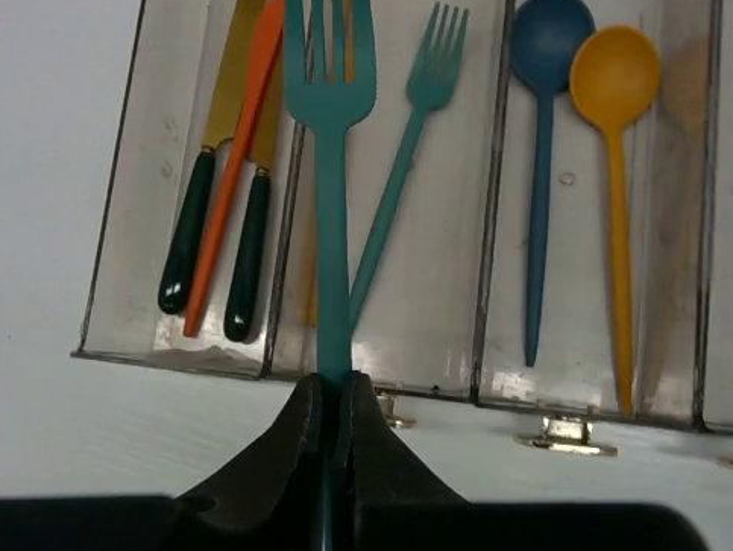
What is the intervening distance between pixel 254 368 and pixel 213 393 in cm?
2.4

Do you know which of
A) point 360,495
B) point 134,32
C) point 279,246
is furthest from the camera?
point 134,32

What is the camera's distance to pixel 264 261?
298mm

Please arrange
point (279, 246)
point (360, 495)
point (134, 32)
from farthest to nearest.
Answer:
point (134, 32)
point (279, 246)
point (360, 495)

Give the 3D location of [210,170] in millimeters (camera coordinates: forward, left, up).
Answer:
(307, 80, 53)

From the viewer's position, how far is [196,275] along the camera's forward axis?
0.973ft

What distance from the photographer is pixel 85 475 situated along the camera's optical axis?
0.947 feet

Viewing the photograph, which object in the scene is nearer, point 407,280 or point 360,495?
point 360,495

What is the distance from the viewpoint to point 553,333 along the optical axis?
28.0 cm

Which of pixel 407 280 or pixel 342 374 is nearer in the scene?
pixel 342 374

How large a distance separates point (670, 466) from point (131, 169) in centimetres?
30.0

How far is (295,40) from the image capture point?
0.507ft

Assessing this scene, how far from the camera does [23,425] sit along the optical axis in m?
0.297

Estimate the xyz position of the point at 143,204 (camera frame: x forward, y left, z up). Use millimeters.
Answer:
(313, 116, 37)

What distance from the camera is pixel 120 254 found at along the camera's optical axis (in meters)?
0.310

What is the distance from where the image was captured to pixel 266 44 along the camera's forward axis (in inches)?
12.31

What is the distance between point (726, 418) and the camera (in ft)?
0.871

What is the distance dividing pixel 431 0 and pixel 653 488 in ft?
0.857

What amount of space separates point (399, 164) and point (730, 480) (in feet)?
0.681

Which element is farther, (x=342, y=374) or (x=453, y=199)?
(x=453, y=199)

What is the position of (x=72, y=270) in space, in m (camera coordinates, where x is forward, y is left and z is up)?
(0.310, 0.153, 0.002)

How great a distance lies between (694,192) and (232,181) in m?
0.210

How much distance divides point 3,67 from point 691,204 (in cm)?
36.1
